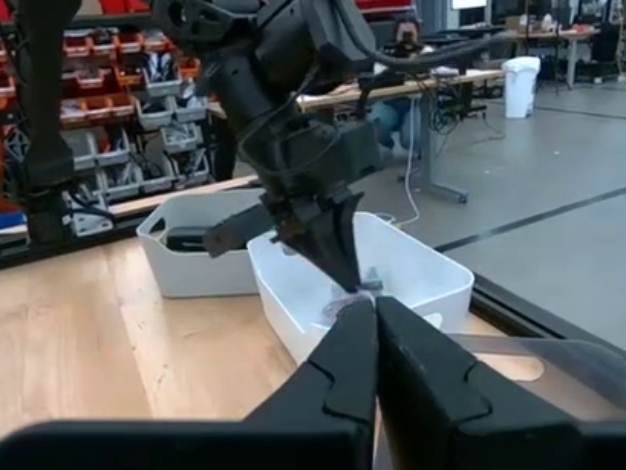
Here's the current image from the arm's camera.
* **the surface at <576, 314> range from camera (metres):** 1.9
* **sensor-to-surface at <554, 192> distance (metres):** 3.0
* **extra camera distance the surface at <508, 204> compared to the surface at <5, 317> (metres):** 2.4
* **range to the surface at <380, 201> (metres):** 3.2
